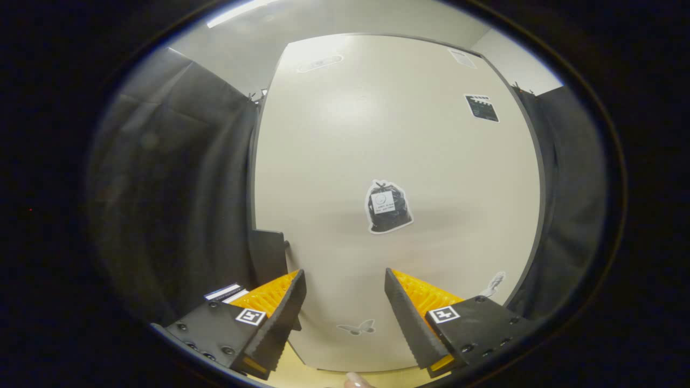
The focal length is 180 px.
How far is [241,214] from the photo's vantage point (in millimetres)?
745

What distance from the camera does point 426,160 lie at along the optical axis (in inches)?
5.38

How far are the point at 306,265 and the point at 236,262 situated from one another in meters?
0.774

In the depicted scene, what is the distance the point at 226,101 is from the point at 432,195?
0.990 m

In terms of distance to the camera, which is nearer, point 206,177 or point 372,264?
point 372,264

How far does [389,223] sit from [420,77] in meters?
0.180

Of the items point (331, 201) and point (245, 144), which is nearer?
point (331, 201)

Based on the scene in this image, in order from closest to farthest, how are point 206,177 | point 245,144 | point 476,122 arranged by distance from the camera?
point 476,122 → point 206,177 → point 245,144

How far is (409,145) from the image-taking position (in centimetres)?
13.8

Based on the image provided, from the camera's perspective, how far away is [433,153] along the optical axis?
136mm

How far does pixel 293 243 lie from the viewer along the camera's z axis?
14.9 cm

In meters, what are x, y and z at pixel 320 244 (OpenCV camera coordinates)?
(-0.025, 0.043, 0.148)

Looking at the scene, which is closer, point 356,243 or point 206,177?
point 356,243

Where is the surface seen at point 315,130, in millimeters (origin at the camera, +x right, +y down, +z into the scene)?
(-31, -74, 147)

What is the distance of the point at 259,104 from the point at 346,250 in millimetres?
1123

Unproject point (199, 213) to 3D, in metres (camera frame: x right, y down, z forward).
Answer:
(-0.628, 0.060, 0.541)

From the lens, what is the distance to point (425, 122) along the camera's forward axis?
135mm

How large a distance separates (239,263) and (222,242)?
0.150 m

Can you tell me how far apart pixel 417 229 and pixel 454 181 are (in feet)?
0.188

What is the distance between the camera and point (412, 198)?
13.9cm

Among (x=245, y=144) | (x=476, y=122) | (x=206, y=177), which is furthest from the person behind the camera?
(x=245, y=144)

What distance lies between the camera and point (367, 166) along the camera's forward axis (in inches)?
5.64

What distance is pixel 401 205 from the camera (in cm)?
14.1
